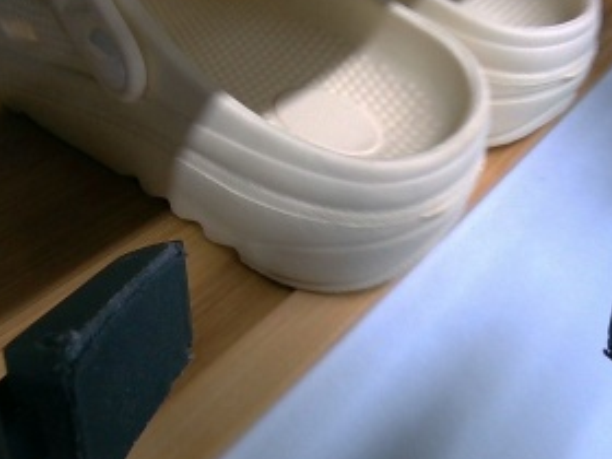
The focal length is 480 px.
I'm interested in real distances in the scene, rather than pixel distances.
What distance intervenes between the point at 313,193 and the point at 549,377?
9.7cm

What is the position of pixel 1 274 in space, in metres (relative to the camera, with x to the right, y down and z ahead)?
(-0.098, 0.014, 0.164)

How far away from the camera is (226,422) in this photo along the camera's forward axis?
0.131m

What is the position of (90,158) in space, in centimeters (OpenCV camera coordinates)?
(-8.3, -2.8, 19.4)

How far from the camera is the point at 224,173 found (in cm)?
14.4

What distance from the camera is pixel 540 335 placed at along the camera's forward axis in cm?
15.4

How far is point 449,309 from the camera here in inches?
6.31

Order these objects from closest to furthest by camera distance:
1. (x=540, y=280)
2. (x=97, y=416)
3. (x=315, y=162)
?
(x=97, y=416) → (x=315, y=162) → (x=540, y=280)

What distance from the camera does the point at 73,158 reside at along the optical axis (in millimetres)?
194

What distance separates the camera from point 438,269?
6.66 inches

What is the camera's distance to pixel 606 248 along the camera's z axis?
174mm

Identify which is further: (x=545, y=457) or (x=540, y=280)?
(x=540, y=280)

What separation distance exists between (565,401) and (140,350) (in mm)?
130

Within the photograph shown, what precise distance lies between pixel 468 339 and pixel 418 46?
0.353ft

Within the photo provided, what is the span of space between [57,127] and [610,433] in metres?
0.221

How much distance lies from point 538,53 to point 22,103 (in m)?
0.198

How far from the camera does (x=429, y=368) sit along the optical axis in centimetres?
14.8

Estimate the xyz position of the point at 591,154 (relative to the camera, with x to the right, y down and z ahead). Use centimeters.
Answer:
(13.0, -3.5, 20.3)

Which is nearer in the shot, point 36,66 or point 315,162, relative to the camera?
point 315,162

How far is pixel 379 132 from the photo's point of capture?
0.604 ft

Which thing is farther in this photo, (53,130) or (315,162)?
(53,130)

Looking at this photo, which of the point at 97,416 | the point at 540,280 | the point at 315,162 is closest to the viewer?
the point at 97,416

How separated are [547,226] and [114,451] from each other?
0.168 meters
